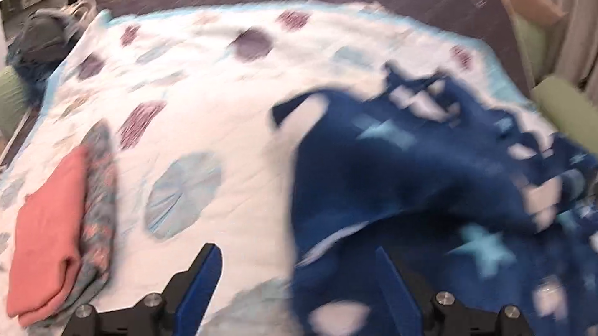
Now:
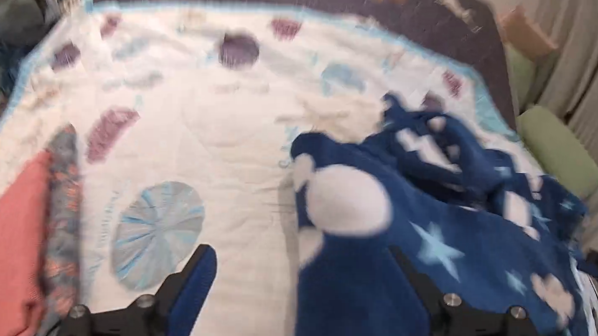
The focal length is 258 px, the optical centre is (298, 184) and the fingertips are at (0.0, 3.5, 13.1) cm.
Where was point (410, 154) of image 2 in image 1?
[403, 110]
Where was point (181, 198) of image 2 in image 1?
[204, 163]
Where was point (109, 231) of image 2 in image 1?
[142, 199]
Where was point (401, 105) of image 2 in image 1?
[401, 72]
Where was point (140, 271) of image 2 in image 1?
[169, 222]
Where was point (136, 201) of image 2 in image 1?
[165, 172]
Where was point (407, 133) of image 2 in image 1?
[400, 91]
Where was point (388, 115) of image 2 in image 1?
[388, 82]
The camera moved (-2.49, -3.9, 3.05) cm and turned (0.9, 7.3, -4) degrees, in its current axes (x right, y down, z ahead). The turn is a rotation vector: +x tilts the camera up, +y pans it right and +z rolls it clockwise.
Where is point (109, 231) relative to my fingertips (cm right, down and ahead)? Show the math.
In image 1: (142, 199)
Lens distortion: too large to triangulate
Depth ≈ 20.3 cm
Right of the camera ≈ -18.7 cm
Down from the camera ≈ 4.7 cm
Offset = (right, down, depth) − fingertips = (-18.7, 4.7, 20.3) − (0.0, 3.5, 13.1) = (-18.7, 1.2, 7.2) cm
Would the fingertips close on that exact spot? no
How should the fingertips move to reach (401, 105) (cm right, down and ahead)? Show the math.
In image 1: (401, 72)
Lens distortion: too large to triangulate
Depth ≈ 29.1 cm
Right of the camera ≈ 12.9 cm
Down from the camera ≈ -9.8 cm
Offset = (right, down, depth) − fingertips = (12.9, -9.8, 29.1) − (0.0, 3.5, 13.1) = (12.9, -13.3, 16.0) cm
Would the fingertips close on that exact spot? no
